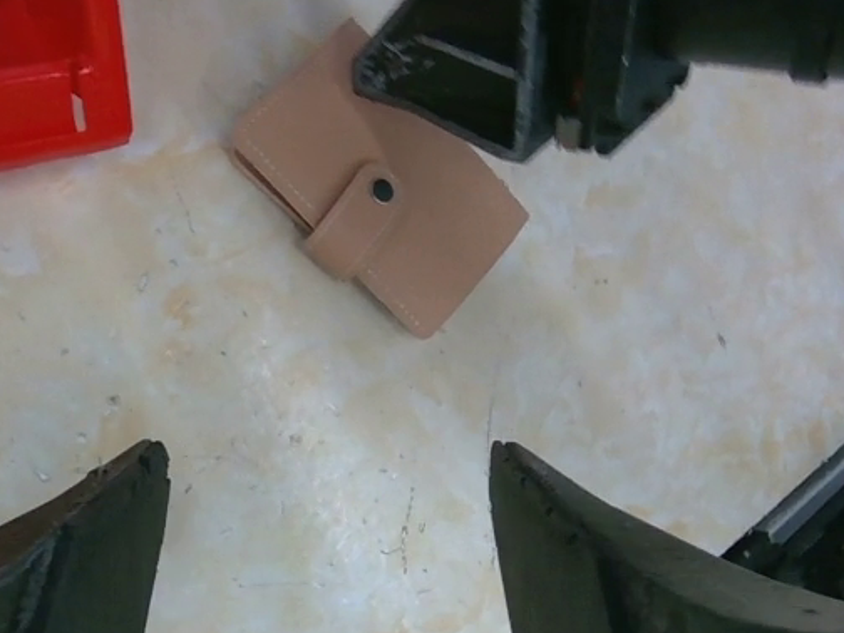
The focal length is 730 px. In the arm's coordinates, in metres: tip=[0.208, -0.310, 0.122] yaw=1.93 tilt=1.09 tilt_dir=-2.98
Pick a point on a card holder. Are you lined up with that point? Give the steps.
Card holder: at (411, 216)
Where the gripper would land if lowered straight down: (211, 477)
Error right in the image ≈ 0.070 m
Error up in the image ≈ 0.100 m
Image right, in the arm's axes = (cos(yaw), sin(yaw)) = (cos(1.93), sin(1.93)) = (-0.352, 0.936)
Image up, in the arm's axes = (-sin(yaw), cos(yaw)) = (-0.936, -0.352)
Move = error right × image right + error up × image up = 0.070 × (-0.352, 0.936) + 0.100 × (-0.936, -0.352) = (-0.118, 0.030) m
New position = tip + move = (0.208, -0.310) + (-0.118, 0.030) = (0.090, -0.280) m
Length of the move = √((-0.118)² + 0.030²) = 0.122 m
Lined up (within 0.02 m)? 0.122 ≥ 0.02, so no
